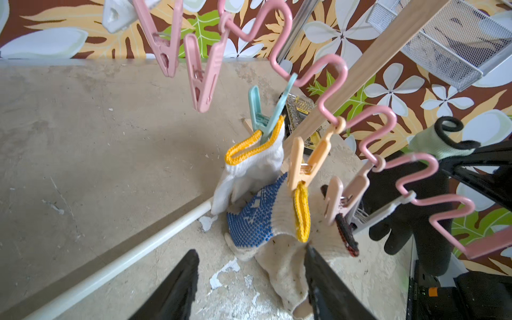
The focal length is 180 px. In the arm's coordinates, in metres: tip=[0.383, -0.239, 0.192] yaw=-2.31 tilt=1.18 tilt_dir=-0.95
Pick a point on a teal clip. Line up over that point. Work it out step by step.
Teal clip: pixel (264, 123)
Where the gripper would land: (188, 286)
Gap right in the picture ≈ 0.014 m
Gap up in the picture ≈ 0.108 m
Picture right, in the arm's axes = (cos(yaw), sin(yaw)) = (cos(-2.31), sin(-2.31)) = (-0.674, -0.739)
Picture up, in the arm's axes = (-sin(yaw), cos(yaw)) = (0.739, -0.674)
Move = gap right × picture right + gap up × picture up = 0.014 × (-0.674, -0.739) + 0.108 × (0.739, -0.674) = (0.070, -0.083) m
Goal = tip + move = (0.383, -0.239) + (0.070, -0.083) = (0.453, -0.322) m
Length of the move = √(0.070² + (-0.083)²) = 0.109 m
Lined up already (within 0.02 m)? 0.109 ≥ 0.02, so no
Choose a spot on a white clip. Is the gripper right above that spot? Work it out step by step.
White clip: pixel (365, 220)
Where the gripper would land: (188, 286)
Gap right in the picture ≈ 0.140 m
Gap up in the picture ≈ 0.047 m
Picture right, in the arm's axes = (cos(yaw), sin(yaw)) = (cos(-2.31), sin(-2.31)) = (-0.674, -0.739)
Picture up, in the arm's axes = (-sin(yaw), cos(yaw)) = (0.739, -0.674)
Move = gap right × picture right + gap up × picture up = 0.140 × (-0.674, -0.739) + 0.047 × (0.739, -0.674) = (-0.060, -0.135) m
Goal = tip + move = (0.383, -0.239) + (-0.060, -0.135) = (0.323, -0.374) m
Length of the move = √((-0.060)² + (-0.135)²) = 0.148 m
Lined up (within 0.02 m)? 0.148 ≥ 0.02, so no
